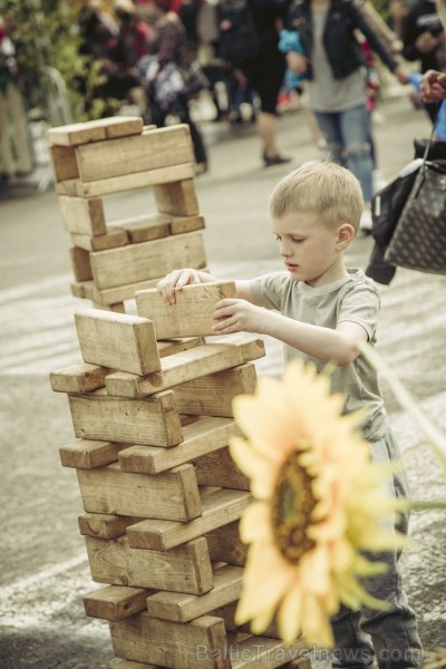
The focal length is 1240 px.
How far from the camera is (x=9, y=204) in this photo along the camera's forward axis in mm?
15320

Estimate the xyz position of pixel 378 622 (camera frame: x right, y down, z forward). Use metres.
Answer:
(0.38, 0.70, 3.03)

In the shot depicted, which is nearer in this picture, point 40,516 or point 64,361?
point 40,516

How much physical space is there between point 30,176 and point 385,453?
1494 cm

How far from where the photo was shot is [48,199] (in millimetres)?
15273

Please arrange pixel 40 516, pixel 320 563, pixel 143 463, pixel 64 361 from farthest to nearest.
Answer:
1. pixel 64 361
2. pixel 40 516
3. pixel 143 463
4. pixel 320 563

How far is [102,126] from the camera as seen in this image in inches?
163

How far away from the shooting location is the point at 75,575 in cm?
430

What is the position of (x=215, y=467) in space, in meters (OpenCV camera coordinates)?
(-0.02, 0.34, 3.15)

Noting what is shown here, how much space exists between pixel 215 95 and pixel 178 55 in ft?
18.9

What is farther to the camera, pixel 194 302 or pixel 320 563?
pixel 194 302

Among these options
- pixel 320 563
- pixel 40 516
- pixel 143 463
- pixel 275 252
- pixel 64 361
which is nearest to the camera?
pixel 320 563

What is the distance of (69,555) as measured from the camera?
448cm

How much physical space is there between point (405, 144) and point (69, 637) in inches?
428

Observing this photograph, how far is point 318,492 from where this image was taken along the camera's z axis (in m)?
1.10

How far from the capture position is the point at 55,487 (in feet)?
17.2

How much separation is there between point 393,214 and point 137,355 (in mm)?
2051

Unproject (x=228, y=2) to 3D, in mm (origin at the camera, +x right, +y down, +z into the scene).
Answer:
(54, -3597, 13500)

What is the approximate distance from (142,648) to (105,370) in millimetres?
728

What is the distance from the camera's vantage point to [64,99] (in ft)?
52.4

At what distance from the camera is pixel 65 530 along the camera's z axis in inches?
186

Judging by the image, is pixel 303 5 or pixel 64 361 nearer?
pixel 64 361

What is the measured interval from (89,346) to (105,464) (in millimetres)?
317
